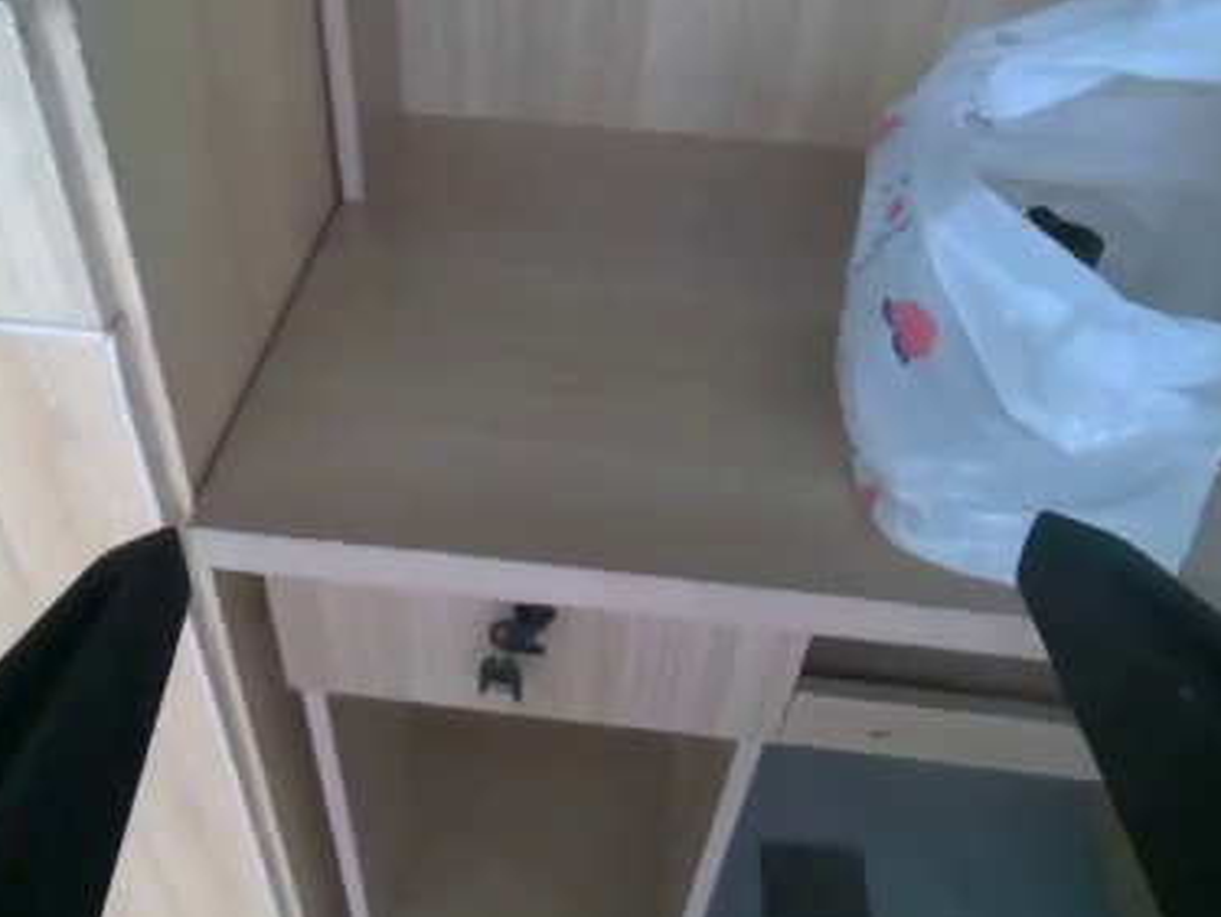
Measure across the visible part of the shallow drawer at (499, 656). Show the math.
Real span ≈ 28.2 cm
Edges: (280, 633), (789, 687)
Apparent span = √((789 - 280)² + (687 - 633)²) = 512 px
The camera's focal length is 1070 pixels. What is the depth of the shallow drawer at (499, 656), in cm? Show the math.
Distance from the camera = focal length × real span / apparent span = 1070 × 28.2 / 512 = 58.9 cm
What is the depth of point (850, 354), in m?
0.504
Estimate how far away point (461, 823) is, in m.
1.038
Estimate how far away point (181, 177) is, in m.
0.478
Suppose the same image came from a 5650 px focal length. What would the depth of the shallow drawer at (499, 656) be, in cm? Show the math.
Distance from the camera = focal length × real span / apparent span = 5650 × 28.2 / 512 = 311.2 cm
